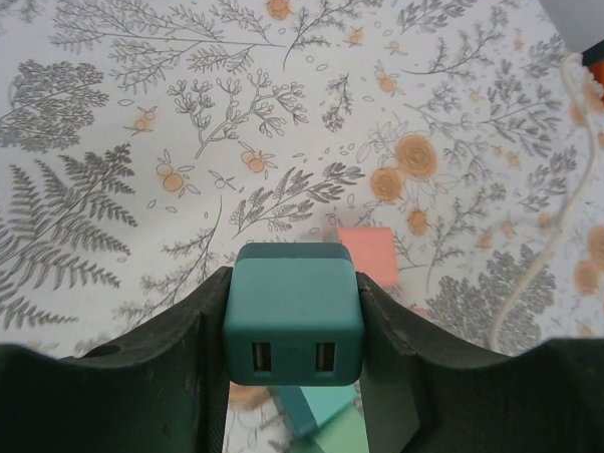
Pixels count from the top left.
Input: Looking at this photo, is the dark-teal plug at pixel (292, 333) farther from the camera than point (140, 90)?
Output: No
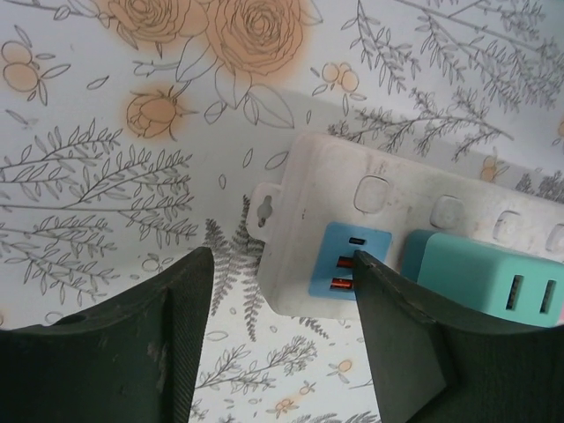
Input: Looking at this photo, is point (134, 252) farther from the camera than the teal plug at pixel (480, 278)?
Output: Yes
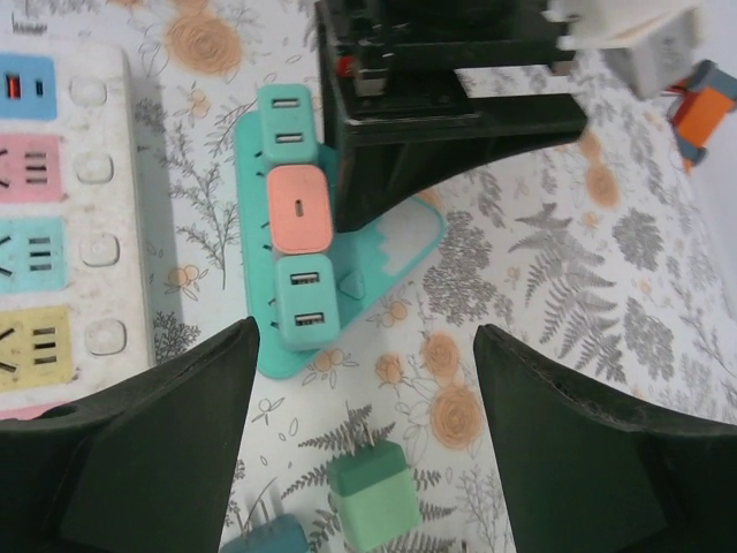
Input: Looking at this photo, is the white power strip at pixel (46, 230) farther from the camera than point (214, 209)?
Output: No
